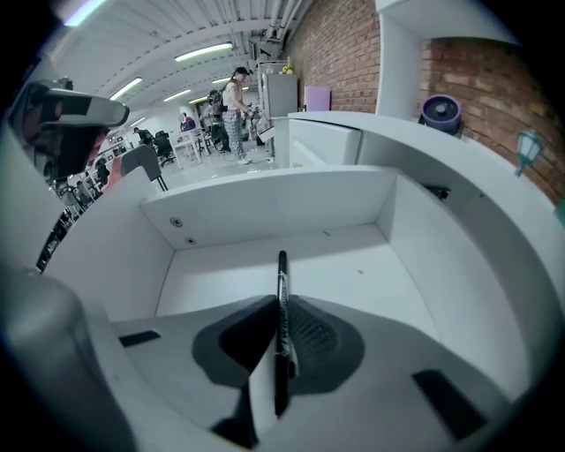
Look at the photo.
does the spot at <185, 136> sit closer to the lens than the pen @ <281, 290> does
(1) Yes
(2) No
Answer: 2
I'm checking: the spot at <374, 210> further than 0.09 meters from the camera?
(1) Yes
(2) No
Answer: 1
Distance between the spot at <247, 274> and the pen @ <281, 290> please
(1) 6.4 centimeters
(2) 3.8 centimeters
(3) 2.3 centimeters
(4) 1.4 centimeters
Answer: 2
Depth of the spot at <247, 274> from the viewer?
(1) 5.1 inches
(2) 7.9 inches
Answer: 1
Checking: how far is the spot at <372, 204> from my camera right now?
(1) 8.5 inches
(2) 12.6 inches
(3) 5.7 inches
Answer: 3
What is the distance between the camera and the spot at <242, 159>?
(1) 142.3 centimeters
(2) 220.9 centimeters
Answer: 2
